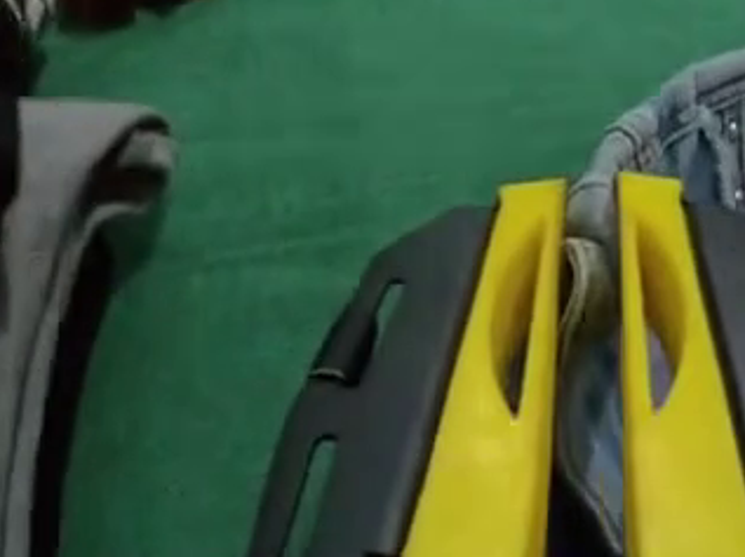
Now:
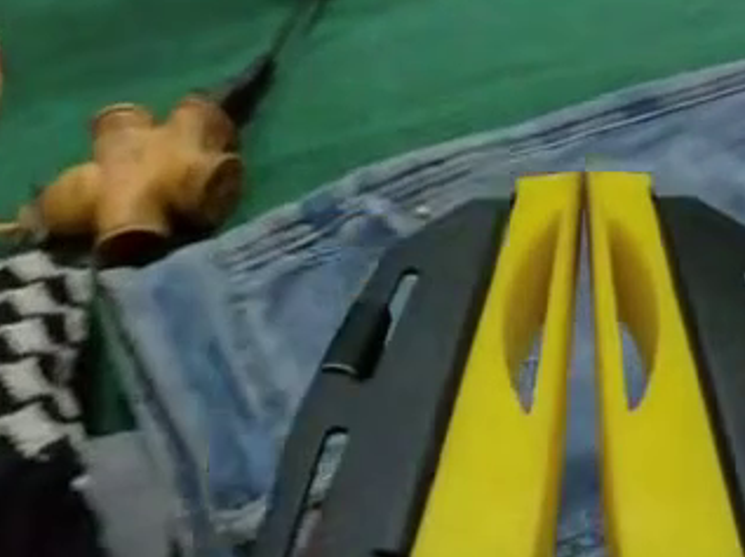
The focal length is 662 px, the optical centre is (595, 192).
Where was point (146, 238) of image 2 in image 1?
out of view
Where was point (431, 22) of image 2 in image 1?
out of view
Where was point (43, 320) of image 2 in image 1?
out of view
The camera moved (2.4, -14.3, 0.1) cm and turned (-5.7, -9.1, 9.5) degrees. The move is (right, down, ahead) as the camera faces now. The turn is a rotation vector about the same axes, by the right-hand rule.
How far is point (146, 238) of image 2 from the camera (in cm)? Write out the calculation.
Same point in image 1: out of view, so can't triangulate
Depth by eye ≈ 34.7 cm
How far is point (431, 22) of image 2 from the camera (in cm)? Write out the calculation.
Same point in image 1: out of view, so can't triangulate
Depth by eye ≈ 49.0 cm
